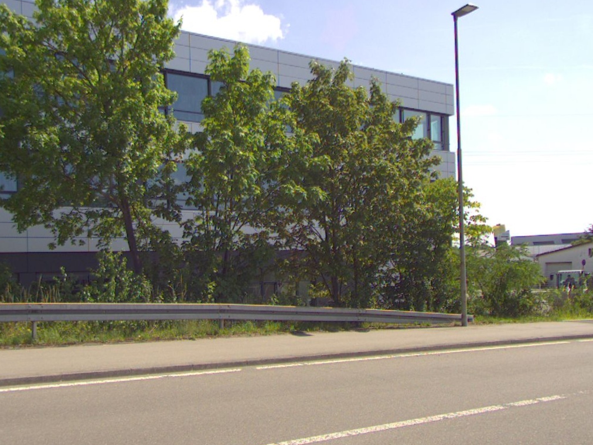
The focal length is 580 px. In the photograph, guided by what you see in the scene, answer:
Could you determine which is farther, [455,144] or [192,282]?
[455,144]

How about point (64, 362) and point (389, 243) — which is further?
point (389, 243)

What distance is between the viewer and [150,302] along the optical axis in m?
11.0

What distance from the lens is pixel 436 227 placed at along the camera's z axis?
18.4 meters

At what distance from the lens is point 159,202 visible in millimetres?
14796

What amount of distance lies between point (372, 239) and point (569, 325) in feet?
18.0

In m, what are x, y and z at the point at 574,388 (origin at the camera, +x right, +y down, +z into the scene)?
(3.59, 2.11, 8.16)

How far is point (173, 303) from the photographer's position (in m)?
11.3

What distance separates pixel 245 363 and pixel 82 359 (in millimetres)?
2569

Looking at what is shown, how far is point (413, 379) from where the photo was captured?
8270mm

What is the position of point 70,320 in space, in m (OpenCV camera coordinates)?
(-4.47, 1.86, 10.79)

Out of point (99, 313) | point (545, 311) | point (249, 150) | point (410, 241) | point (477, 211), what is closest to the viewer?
point (99, 313)

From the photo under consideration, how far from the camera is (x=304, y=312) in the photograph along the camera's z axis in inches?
533

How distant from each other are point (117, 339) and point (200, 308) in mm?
2049

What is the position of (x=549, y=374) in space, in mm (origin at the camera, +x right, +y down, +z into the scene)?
(3608, 2143, 8972)

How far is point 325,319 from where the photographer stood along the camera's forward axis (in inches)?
577

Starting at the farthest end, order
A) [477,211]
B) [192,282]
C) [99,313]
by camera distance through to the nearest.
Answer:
[477,211], [192,282], [99,313]

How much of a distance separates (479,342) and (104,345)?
7.74 m

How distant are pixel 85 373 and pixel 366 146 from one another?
33.7 ft

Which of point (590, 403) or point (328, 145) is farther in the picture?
point (328, 145)

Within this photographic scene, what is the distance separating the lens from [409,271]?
58.4 ft

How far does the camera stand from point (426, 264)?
58.6ft

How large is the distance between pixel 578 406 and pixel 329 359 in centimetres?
372
